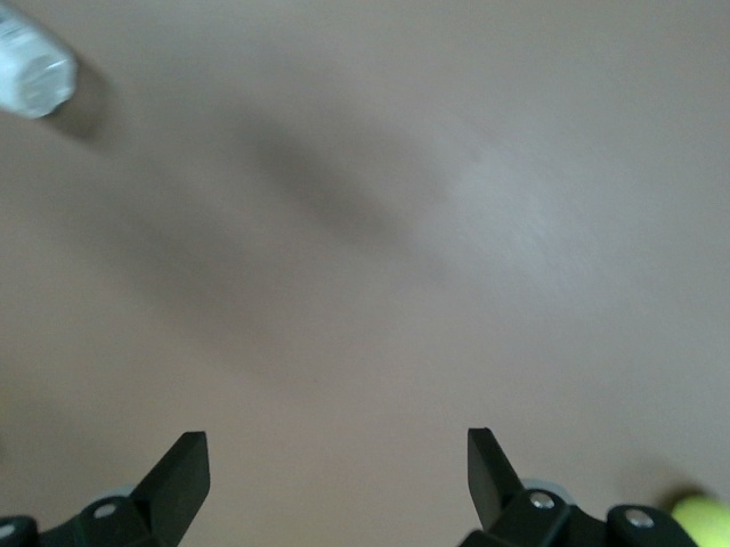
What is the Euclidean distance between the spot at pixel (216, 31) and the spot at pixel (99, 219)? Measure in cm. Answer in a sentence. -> Taking depth into account, the spot at pixel (216, 31) and the spot at pixel (99, 219) are 22.0 centimeters apart.
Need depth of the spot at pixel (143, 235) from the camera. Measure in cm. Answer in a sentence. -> From the lens, the spot at pixel (143, 235) is about 44.7 centimeters away.
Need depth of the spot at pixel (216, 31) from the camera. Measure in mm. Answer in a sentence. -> The camera sees the spot at pixel (216, 31) at a depth of 391 millimeters.
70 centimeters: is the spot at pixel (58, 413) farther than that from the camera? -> no
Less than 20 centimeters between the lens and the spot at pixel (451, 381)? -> no
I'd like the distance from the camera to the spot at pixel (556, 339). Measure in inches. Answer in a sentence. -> The estimated depth of the spot at pixel (556, 339) from the camera is 16.8 inches.
